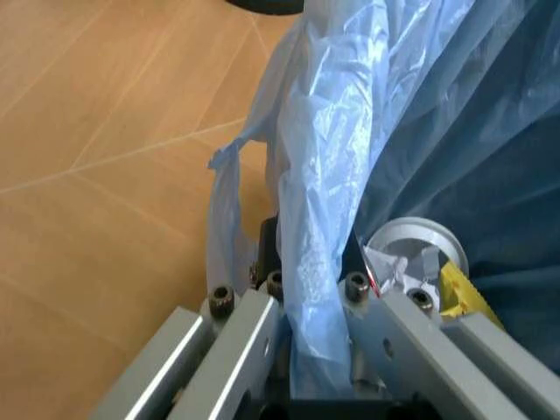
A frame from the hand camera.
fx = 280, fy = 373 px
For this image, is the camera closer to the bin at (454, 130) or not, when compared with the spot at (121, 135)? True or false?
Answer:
True
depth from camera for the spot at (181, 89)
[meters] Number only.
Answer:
0.560
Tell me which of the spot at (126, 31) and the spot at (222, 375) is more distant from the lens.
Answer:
spot at (126, 31)
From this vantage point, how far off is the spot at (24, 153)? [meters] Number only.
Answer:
0.459
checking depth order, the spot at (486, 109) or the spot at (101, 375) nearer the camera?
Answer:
spot at (486, 109)
